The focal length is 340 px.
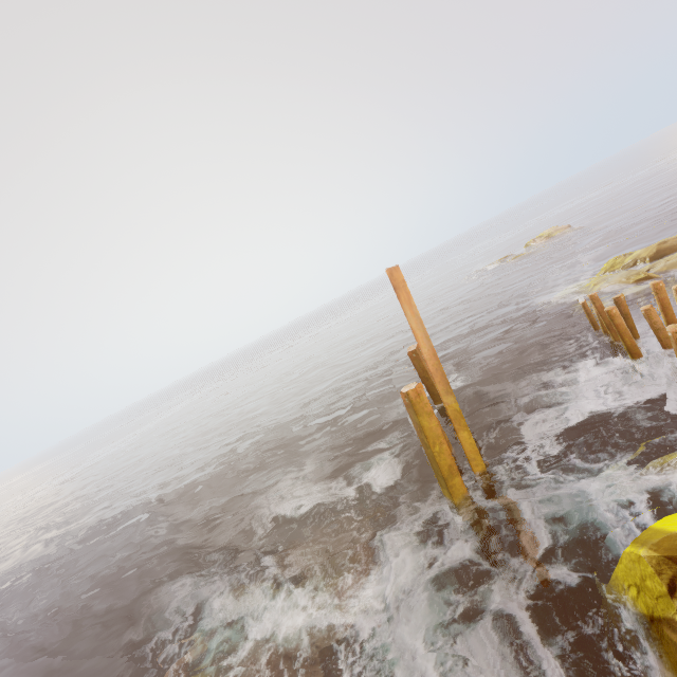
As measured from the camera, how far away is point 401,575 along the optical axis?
24.2 feet

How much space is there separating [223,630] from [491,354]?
48.3ft

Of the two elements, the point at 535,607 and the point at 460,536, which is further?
the point at 460,536

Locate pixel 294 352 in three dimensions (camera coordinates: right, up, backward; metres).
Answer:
(-8.63, -2.81, -66.56)

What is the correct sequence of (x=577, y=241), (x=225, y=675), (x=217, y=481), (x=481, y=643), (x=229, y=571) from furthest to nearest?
(x=577, y=241), (x=217, y=481), (x=229, y=571), (x=225, y=675), (x=481, y=643)

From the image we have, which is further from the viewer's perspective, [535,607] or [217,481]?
[217,481]

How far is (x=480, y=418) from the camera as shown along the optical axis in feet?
38.6

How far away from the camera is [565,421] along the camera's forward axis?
31.1 ft

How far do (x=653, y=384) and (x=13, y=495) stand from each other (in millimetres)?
107064

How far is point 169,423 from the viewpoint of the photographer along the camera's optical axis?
56.7m

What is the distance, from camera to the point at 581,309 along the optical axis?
1558 cm

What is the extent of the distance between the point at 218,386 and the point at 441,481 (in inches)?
3104

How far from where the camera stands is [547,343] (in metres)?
14.8

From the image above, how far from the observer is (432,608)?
6.39 m

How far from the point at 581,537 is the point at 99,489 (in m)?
40.1

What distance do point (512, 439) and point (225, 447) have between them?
20.4m

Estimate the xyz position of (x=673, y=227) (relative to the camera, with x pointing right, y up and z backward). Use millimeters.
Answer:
(21497, 7098, -21734)

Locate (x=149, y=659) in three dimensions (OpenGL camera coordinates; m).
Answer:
(-4.85, -8.25, -8.70)

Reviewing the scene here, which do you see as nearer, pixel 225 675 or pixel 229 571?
pixel 225 675

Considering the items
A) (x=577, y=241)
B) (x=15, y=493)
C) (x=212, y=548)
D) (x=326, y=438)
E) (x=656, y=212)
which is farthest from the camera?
(x=15, y=493)

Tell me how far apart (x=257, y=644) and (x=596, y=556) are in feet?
22.0

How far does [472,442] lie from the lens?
7.76 m

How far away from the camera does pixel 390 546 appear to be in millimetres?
8273
